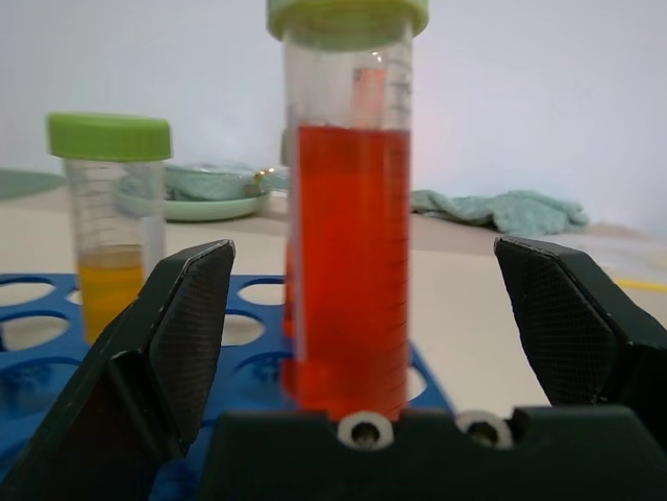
- How far away does the surface at <148, 301> sit from the point where this was shot? Tell me briefly.
- Roughly 7 cm.
- how far away is the surface at <121, 289> from the camera in this shot
Tell me briefly.
- It's roughly 13 cm from the lens.
- If you measured straight from the surface at <121, 289> to the surface at <134, 376> with a ruler, what would you get? Tell me briefly.
- Close to 8 cm.
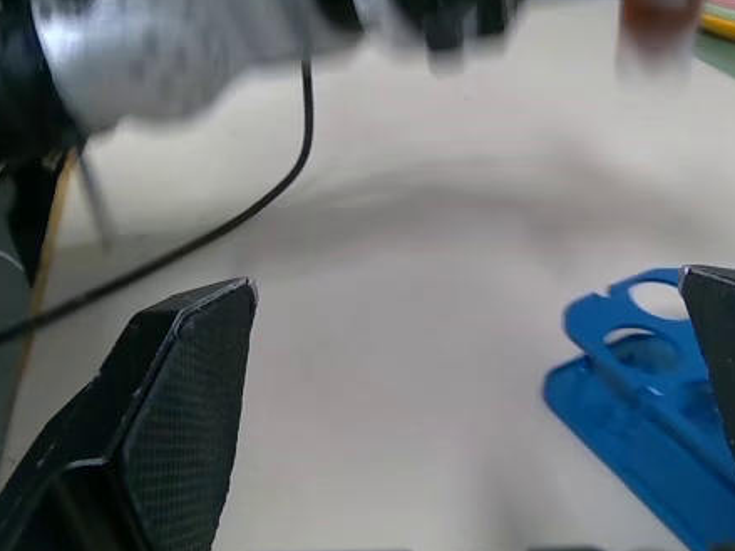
- How far away does the surface at <610, 466> sit from the point where this was shot? Tell me briefly.
- Roughly 25 cm.
- how far away is the surface at <233, 295> from the camera in this shot
Tell me briefly.
- It's roughly 10 cm from the lens.
- If you measured straight from the surface at <164, 36> to the surface at <153, 422> with a ruler, what would you get? Tell me briefly.
- Close to 22 cm.
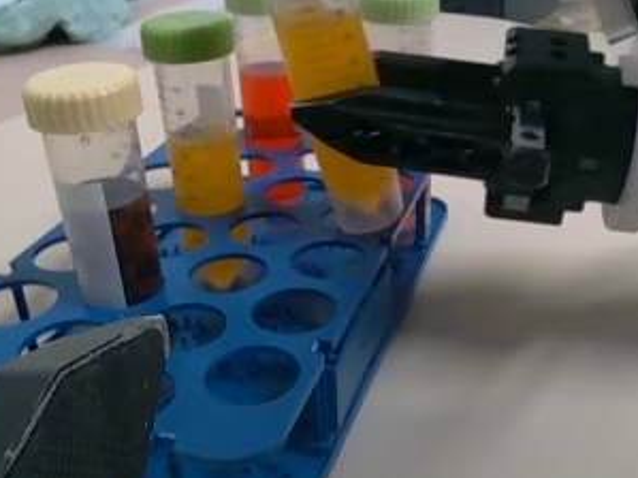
- How far away does the surface at <210, 244> sit from the point where this was shot? Tell me briefly.
- Roughly 33 cm.
- how far away is the surface at <551, 135> from the camera in this shot
Tell me briefly.
- It's roughly 28 cm from the lens.
- If you measured straight from the surface at <575, 449> to the surface at <406, 361> with a ruler, what would you get? Tell me briefly.
- Close to 8 cm.
